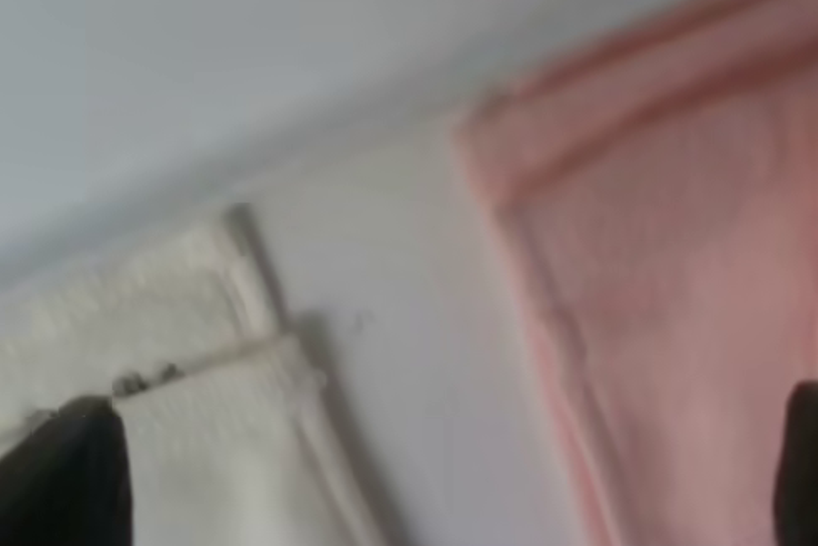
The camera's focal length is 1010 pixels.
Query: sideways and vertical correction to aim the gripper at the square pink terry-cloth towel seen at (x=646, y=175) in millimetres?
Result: 38 millimetres to the right / 6 millimetres up
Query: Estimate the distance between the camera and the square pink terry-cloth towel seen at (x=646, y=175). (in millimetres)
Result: about 182 millimetres
